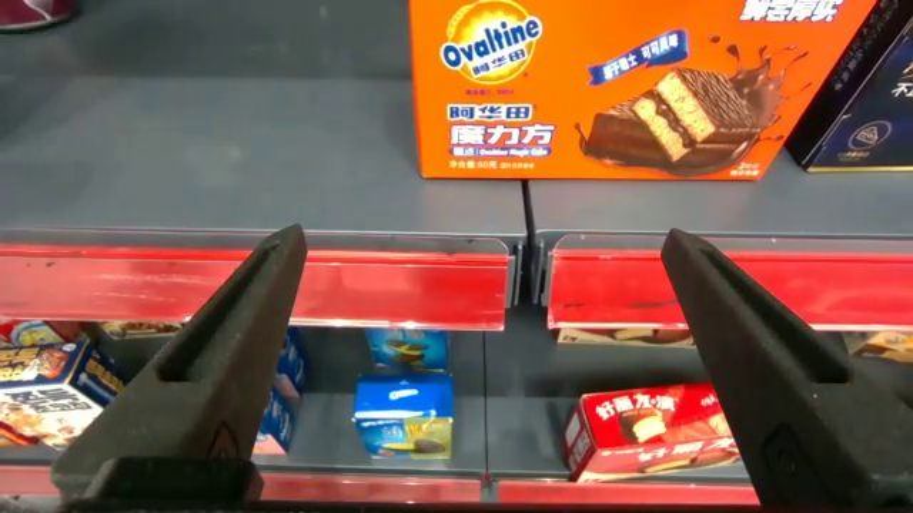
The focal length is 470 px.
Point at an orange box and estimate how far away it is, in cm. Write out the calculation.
Location: (607, 86)
Endpoints: (412, 90), (818, 90)
Size in pixels = 818 - 412 = 406 px
Real size ≈ 17.1 cm
Distance = focal length · real size / size in pixels = 470 · 17.1 / 406 = 19.8 cm
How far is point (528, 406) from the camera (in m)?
0.583
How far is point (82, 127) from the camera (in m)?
0.276
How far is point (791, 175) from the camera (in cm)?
23.7
